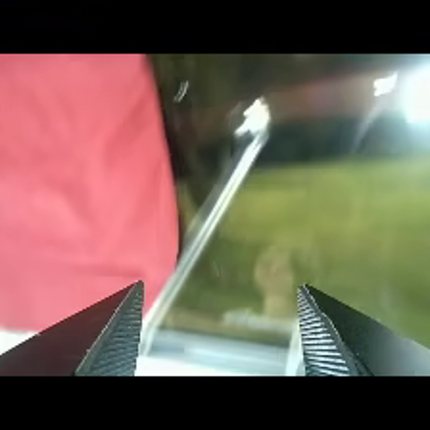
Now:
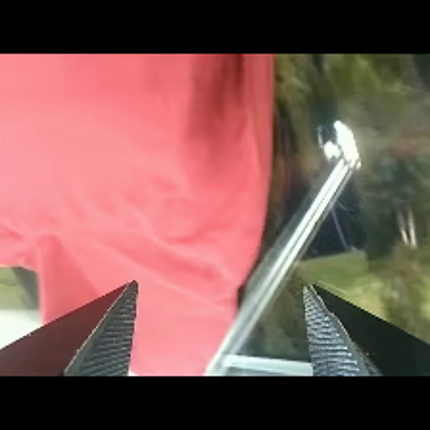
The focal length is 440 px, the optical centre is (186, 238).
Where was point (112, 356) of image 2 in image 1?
moved
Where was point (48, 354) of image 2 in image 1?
on the gripper
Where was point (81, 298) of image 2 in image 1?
[51, 292]
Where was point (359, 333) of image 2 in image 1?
on the gripper
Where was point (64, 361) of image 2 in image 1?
on the gripper
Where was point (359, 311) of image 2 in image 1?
on the gripper
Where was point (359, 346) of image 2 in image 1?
on the gripper
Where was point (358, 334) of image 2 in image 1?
on the gripper
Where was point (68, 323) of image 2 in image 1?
on the gripper
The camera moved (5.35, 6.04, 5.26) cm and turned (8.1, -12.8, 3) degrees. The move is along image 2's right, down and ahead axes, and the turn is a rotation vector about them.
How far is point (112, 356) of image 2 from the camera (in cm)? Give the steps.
Same point in image 1: it moved, so can't triangulate
Depth ≈ 14.8 cm
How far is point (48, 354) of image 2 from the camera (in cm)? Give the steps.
Same point in image 1: it moves with the camera, so can't triangulate
Depth ≈ 11.5 cm
